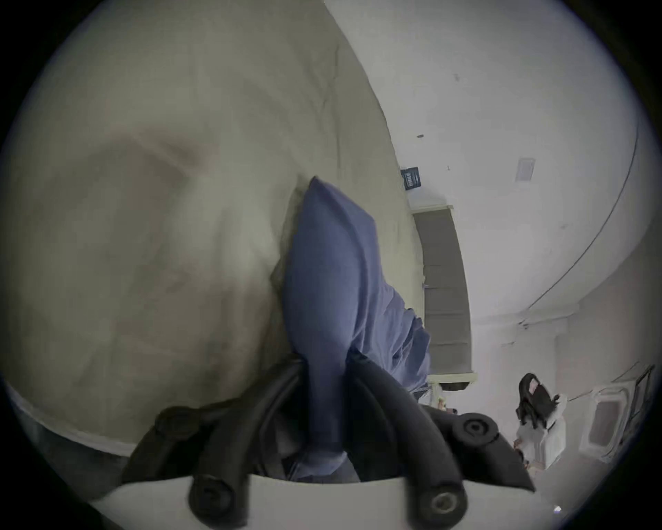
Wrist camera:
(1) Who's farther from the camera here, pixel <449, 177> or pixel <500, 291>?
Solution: pixel <500, 291>
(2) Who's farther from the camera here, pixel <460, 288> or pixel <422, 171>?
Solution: pixel <422, 171>
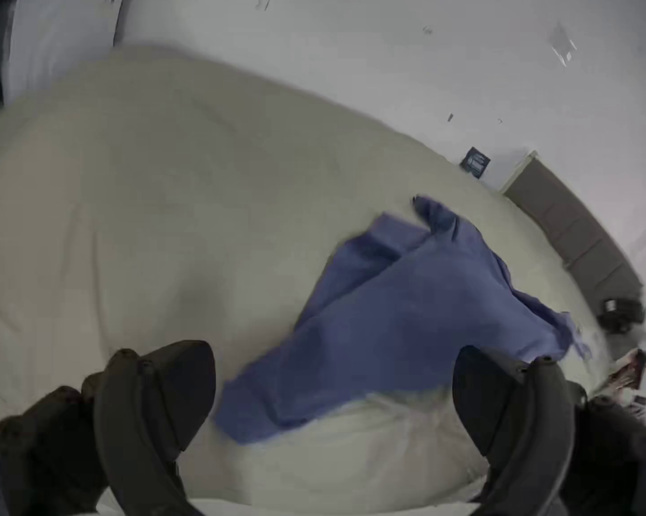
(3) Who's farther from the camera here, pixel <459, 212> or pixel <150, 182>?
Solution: pixel <459, 212>
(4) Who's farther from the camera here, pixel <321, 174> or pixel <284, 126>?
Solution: pixel <284, 126>
